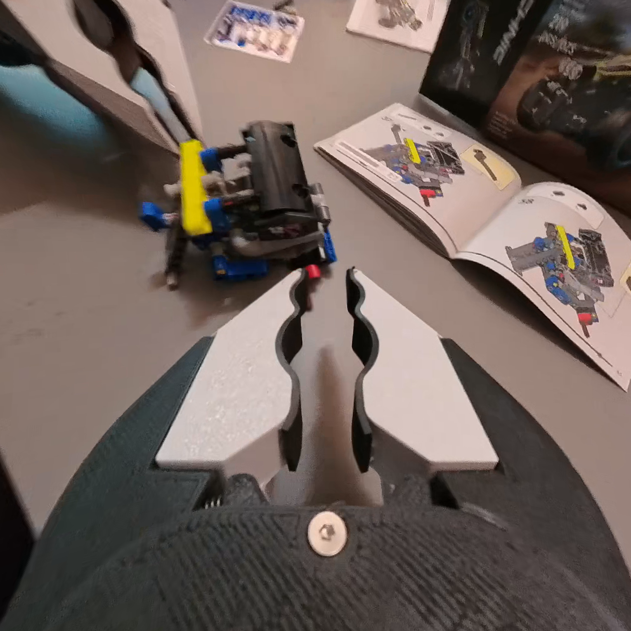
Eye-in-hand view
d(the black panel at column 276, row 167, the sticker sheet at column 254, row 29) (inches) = 11
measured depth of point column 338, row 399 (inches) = 7
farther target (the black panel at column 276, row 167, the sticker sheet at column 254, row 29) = sticker sheet
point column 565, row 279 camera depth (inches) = 8
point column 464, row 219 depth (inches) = 9
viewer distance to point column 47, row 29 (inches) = 6
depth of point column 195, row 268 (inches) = 8
